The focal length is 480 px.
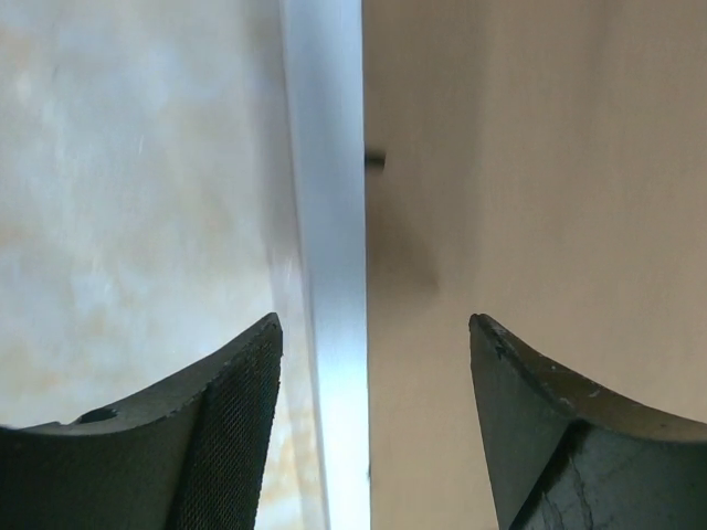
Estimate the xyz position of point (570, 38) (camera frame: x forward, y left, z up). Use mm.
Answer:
(134, -63, 66)

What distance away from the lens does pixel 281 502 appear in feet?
0.760

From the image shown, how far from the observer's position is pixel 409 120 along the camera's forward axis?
0.139 meters

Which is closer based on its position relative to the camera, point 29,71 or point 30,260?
point 29,71

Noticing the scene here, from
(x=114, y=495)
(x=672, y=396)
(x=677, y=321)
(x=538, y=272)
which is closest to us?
(x=114, y=495)

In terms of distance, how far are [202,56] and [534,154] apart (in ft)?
0.339

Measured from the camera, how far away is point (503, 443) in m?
0.110

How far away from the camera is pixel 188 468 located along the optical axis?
0.074 metres

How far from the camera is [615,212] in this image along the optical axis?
6.42 inches

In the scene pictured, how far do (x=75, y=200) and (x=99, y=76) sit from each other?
1.50 inches

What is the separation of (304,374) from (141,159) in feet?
0.334

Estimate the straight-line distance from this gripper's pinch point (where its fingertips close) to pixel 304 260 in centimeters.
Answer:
3.8

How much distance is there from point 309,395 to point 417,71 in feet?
0.442

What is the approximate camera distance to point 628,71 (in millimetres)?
141

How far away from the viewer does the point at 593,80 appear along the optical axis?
14.1 cm

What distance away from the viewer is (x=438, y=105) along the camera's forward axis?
13.8 centimetres

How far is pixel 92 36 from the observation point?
0.422 ft

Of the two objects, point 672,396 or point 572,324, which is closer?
point 572,324

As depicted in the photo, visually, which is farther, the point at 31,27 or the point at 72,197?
the point at 72,197

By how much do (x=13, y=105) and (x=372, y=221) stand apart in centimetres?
10.5

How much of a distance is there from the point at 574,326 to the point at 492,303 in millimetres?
40

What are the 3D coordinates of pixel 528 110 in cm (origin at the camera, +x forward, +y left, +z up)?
(14.2, -5.3, 4.7)

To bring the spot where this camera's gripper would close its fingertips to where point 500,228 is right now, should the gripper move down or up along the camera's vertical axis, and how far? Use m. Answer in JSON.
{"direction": "up", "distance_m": 0.032}

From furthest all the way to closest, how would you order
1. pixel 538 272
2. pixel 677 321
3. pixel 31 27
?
1. pixel 677 321
2. pixel 538 272
3. pixel 31 27

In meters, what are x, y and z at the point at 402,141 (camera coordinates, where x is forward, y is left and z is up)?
(0.142, -0.015, 0.037)

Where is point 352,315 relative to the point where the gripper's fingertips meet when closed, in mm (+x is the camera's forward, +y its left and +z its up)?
(22, 7, 1)

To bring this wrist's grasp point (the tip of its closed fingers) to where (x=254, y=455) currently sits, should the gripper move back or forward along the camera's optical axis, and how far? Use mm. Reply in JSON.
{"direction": "back", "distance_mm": 35}
